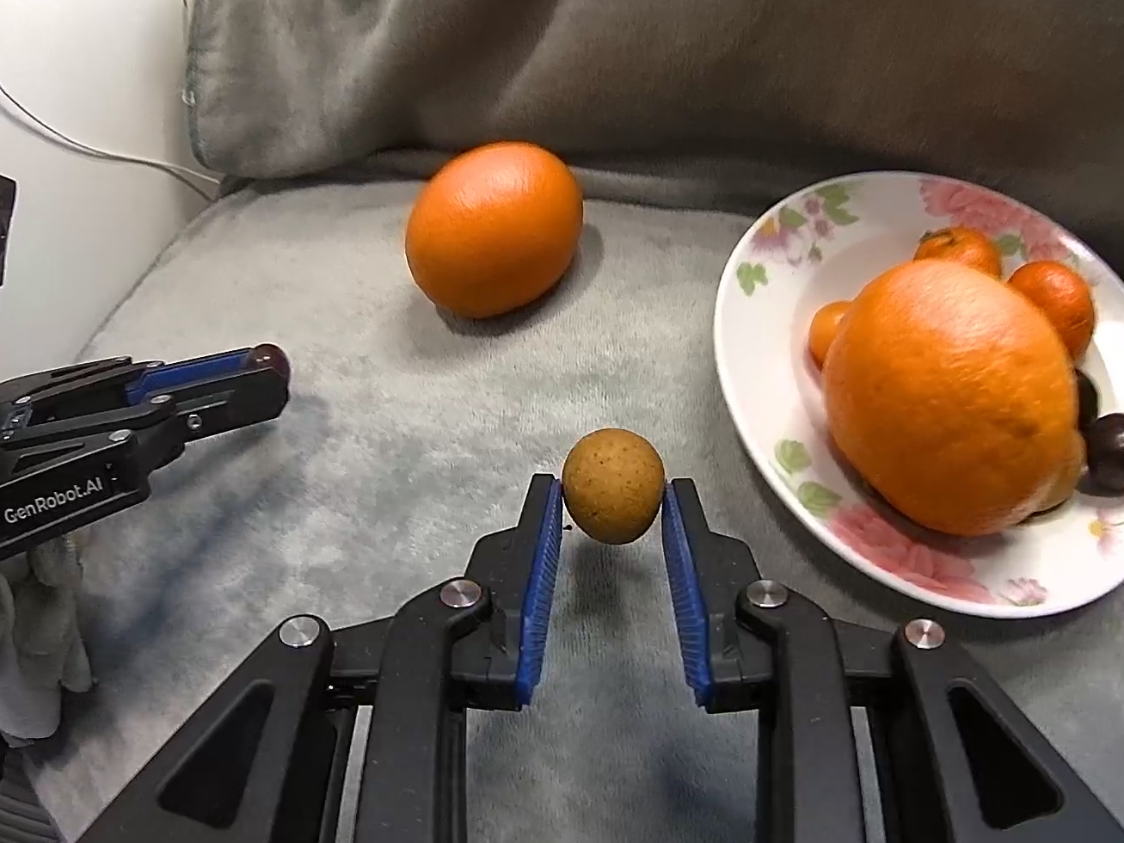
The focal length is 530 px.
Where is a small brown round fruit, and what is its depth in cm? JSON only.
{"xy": [612, 470], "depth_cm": 11.3}
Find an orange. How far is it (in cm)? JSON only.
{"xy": [494, 229], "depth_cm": 17.6}
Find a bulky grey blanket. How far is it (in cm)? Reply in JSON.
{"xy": [722, 11], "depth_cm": 16.4}
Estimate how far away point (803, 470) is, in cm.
12.6
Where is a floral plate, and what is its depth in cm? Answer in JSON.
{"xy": [832, 236], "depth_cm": 18.5}
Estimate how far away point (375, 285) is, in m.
0.24
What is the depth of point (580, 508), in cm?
11.5
